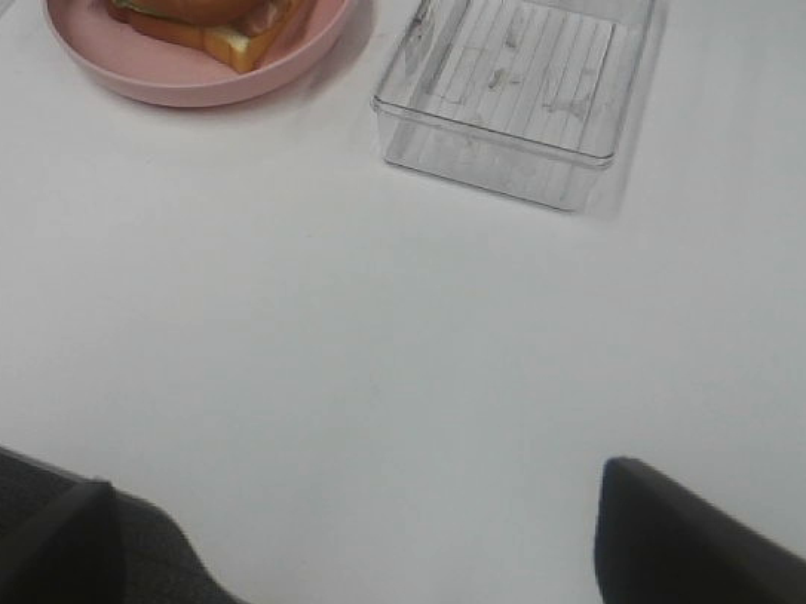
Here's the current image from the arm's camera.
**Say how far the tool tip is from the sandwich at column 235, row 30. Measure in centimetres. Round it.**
My estimate: 42 cm.

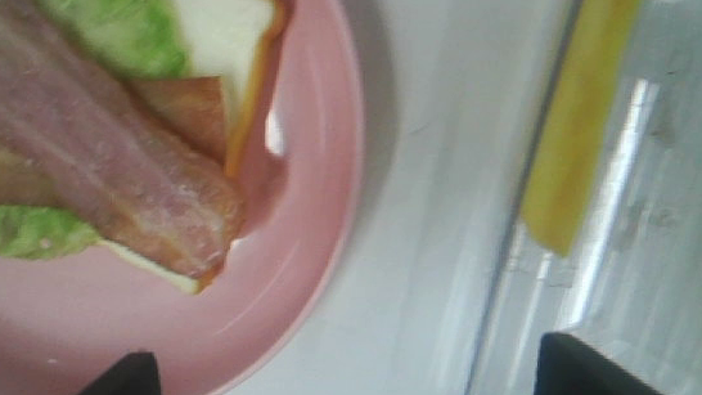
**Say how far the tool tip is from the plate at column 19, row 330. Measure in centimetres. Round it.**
My estimate: 19 cm.

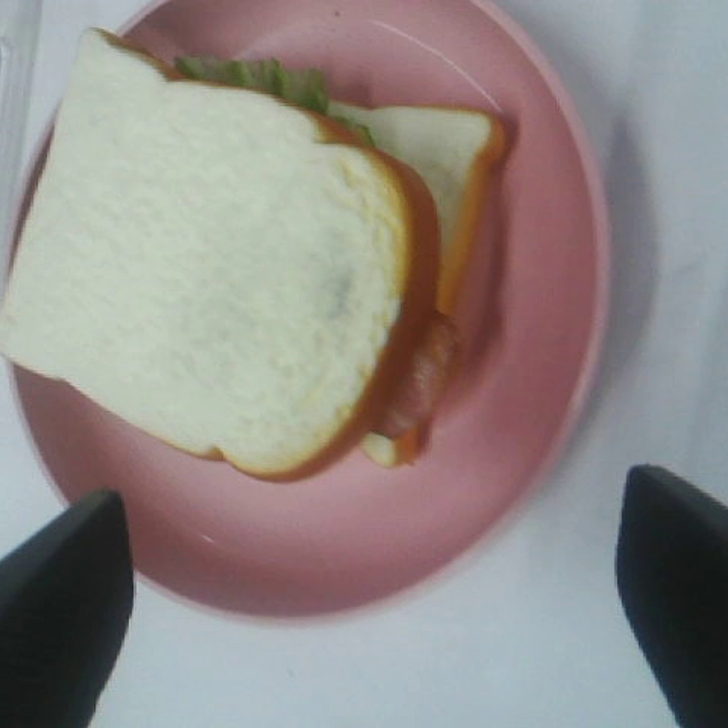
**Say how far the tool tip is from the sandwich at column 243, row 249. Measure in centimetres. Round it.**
My estimate: 11 cm.

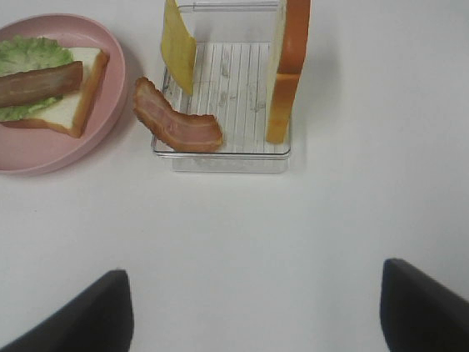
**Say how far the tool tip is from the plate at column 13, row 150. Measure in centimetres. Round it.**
My estimate: 42 cm.

